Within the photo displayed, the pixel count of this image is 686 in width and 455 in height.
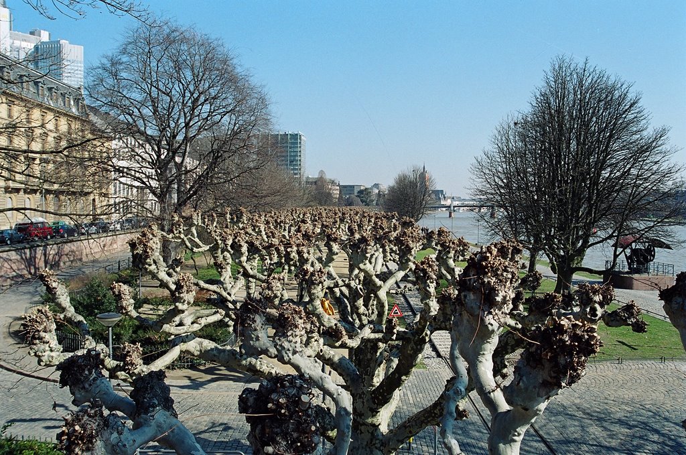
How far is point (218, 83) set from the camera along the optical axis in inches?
1008

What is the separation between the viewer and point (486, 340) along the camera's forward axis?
5.17 m

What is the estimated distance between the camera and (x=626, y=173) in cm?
1992

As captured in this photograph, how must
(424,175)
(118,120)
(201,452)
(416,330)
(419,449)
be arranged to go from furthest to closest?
1. (424,175)
2. (118,120)
3. (419,449)
4. (416,330)
5. (201,452)

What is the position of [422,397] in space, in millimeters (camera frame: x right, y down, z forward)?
(1992, 4270, 12656)

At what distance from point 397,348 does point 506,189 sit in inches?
609

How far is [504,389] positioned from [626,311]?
3.86 meters

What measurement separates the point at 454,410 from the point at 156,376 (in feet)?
9.96

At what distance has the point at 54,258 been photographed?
27703 mm

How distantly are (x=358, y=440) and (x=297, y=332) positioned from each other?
2.58 meters

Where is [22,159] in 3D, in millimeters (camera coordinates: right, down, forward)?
(-5800, -1236, 9125)

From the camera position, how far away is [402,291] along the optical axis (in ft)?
46.5

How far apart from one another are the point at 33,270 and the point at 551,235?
24.7 meters

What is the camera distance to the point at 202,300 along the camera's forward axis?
2197 centimetres

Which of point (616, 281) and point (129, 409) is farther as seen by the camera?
point (616, 281)

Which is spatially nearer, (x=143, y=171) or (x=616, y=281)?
(x=143, y=171)

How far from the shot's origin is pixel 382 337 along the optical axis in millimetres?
8633

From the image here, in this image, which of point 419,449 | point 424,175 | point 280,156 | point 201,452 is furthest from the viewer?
point 424,175

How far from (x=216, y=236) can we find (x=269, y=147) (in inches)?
485

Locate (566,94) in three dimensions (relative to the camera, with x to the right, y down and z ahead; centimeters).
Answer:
(967, -577, 2183)

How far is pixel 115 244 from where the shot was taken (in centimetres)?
3403

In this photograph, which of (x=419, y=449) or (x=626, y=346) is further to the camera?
(x=626, y=346)

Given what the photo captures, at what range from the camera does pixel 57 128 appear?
983 centimetres
